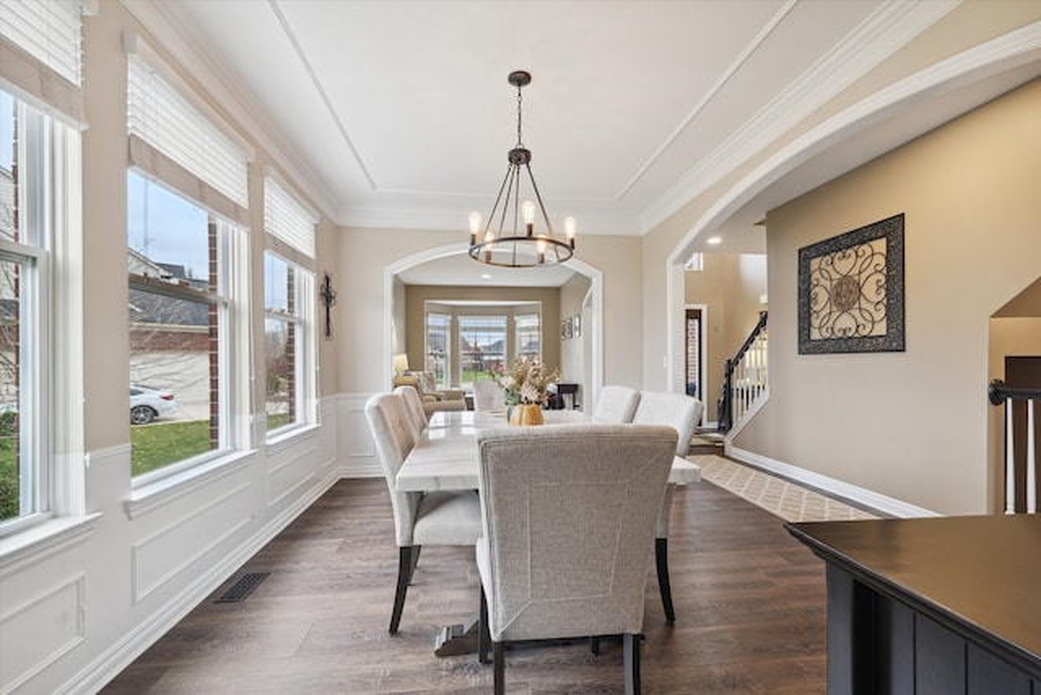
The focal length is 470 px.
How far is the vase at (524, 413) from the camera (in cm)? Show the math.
Edges: (507, 419), (543, 417)
Actual size ≈ 19.5 cm
Size in the image = √((543 - 507)² + (419 - 417)²) = 36 px
Depth = focal length · actual size / size in the image = 470 · 19.5 / 36 = 254.6 cm
